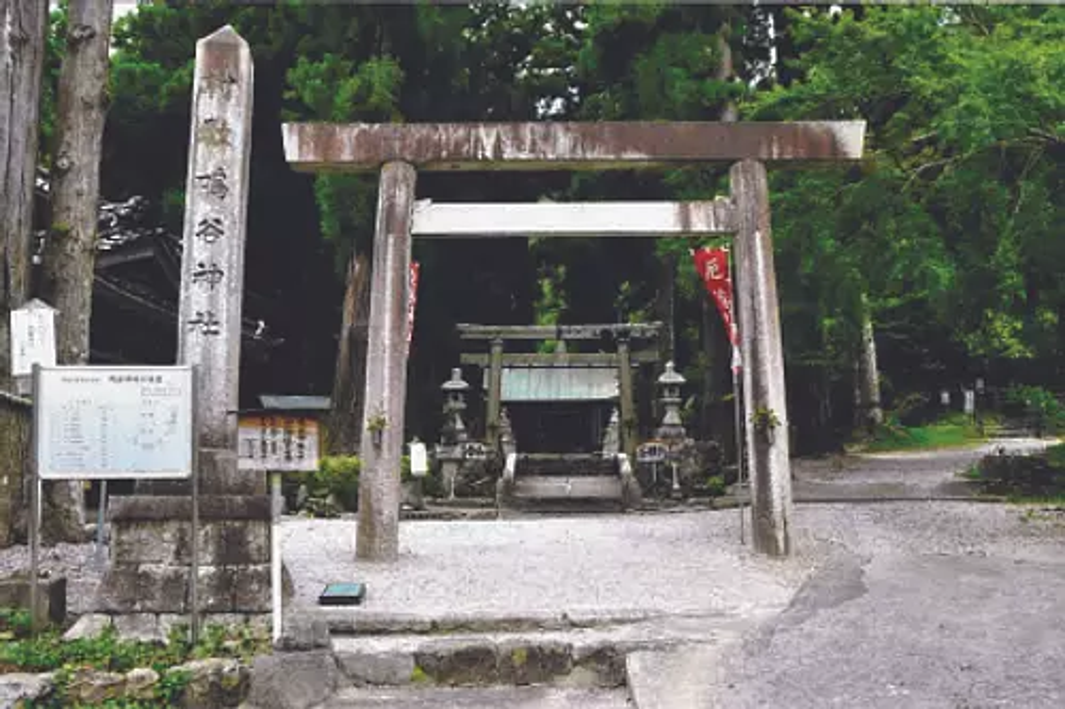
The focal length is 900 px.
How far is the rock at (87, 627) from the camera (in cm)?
530.1
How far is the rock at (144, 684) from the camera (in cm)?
456.2
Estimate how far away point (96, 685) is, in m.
4.492
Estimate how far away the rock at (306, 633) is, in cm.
478.9
